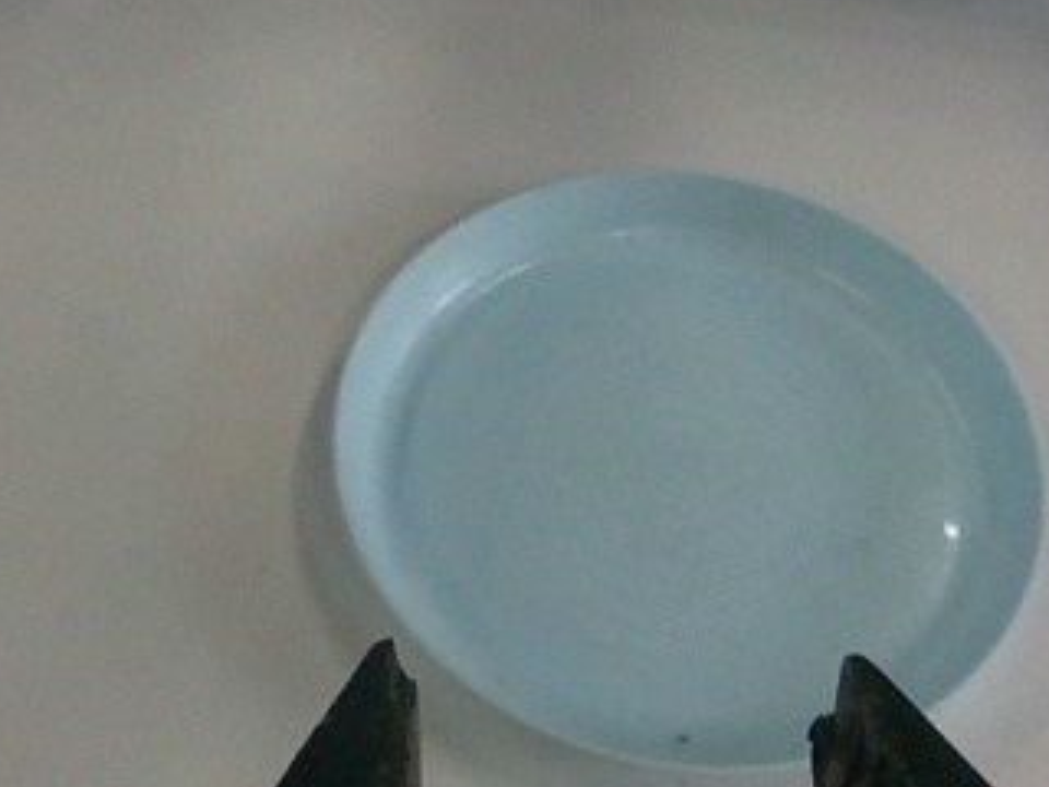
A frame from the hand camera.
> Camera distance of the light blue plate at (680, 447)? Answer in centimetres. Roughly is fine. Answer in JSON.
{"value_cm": 36}
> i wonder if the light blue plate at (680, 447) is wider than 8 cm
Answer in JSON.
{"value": true}
